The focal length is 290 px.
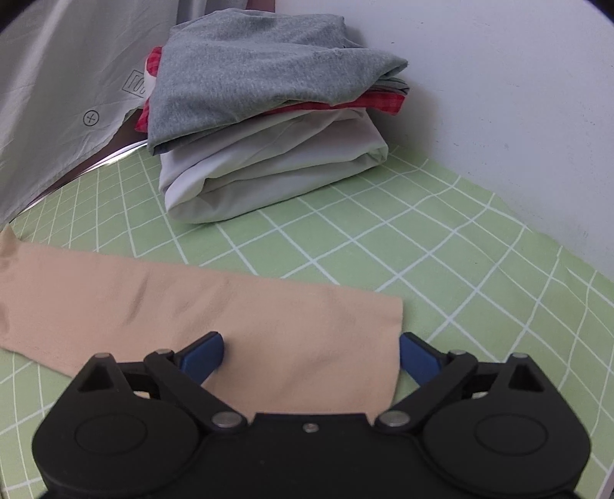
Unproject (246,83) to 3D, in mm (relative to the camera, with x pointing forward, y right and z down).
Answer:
(174, -48, -133)

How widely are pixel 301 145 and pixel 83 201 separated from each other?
0.309m

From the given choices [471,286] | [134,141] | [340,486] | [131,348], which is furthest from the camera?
[134,141]

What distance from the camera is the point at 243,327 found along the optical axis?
0.536 ft

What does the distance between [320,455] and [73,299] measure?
23.9 centimetres

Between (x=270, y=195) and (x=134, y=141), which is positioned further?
(x=134, y=141)

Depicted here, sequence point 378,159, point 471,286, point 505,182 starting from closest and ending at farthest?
point 471,286 < point 505,182 < point 378,159

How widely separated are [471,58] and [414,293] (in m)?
0.237

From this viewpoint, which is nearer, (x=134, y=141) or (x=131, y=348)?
(x=131, y=348)

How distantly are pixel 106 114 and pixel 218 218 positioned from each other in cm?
34.4

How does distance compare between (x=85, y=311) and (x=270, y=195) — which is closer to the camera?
(x=85, y=311)

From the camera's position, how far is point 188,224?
0.237m

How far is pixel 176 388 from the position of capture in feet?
0.212

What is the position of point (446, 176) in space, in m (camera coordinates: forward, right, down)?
(0.290, 0.154, -0.100)

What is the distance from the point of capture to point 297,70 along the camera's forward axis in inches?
7.18

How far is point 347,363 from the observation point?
0.145 m

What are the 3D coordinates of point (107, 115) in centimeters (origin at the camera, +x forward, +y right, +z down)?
(33.0, -33.7, -24.5)

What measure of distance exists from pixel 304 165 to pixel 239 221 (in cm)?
7.7

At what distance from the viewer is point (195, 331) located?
0.527 feet

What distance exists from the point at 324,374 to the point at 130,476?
0.116 metres

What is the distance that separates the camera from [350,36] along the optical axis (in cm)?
28.6

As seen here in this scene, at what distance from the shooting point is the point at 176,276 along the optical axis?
0.633ft

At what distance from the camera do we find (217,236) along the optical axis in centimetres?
22.4
